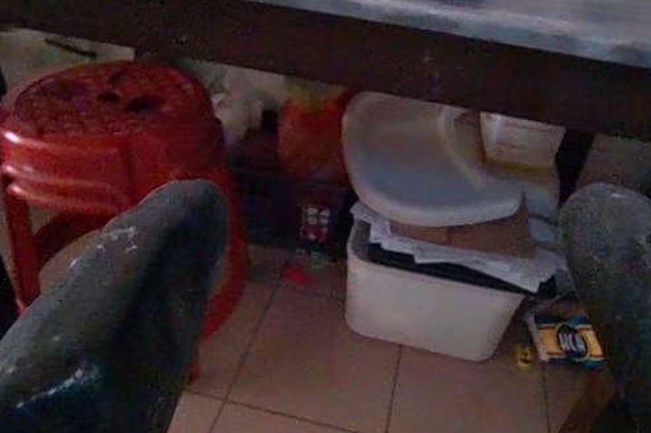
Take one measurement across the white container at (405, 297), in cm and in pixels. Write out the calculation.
Physical size: about 30.5 cm
Endpoints: (347, 271), (500, 341)
Size in pixels = sqrt((500 - 347)^2 + (341 - 271)^2) = 168 px
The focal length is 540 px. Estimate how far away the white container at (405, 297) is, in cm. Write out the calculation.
Depth = focal length * physical size / size in pixels = 540 * 30.5 / 168 = 98.0 cm
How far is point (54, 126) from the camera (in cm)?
67.5
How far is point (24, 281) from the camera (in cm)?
78.8
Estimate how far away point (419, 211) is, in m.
0.90
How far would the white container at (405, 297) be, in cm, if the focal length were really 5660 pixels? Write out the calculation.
Depth = focal length * physical size / size in pixels = 5660 * 30.5 / 168 = 1027.6 cm
